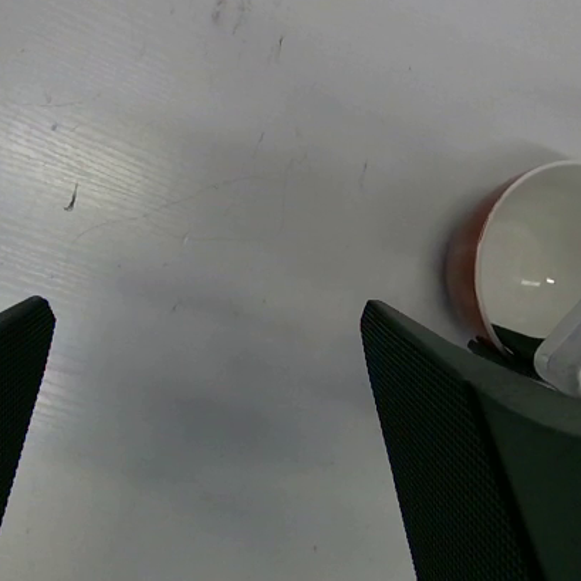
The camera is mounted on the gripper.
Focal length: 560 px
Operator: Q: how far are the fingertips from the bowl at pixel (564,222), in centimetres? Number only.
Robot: 27.3
